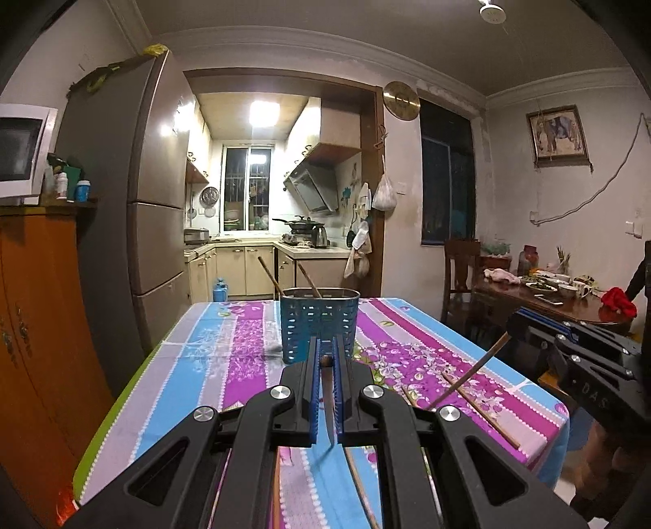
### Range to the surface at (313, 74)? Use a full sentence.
Judging by eye, the surface at (313, 74) is 134.8 cm from the camera.

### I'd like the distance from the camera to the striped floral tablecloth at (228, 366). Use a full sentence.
The striped floral tablecloth at (228, 366) sits 45.0 cm from the camera.

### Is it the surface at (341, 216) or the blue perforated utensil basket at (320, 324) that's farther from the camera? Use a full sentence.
Comparing how far the surface at (341, 216) and the blue perforated utensil basket at (320, 324) are from the camera, the farther is the surface at (341, 216).

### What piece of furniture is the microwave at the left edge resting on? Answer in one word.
Cabinet

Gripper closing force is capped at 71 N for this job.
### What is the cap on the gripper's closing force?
71 N

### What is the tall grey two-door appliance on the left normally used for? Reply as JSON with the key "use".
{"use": "keeping food and drinks cold"}

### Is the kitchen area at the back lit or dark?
Lit by a bright ceiling light

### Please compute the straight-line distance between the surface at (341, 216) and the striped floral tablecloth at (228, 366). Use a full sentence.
In the real scene, the surface at (341, 216) and the striped floral tablecloth at (228, 366) are separated by 220.0 cm, point to point.

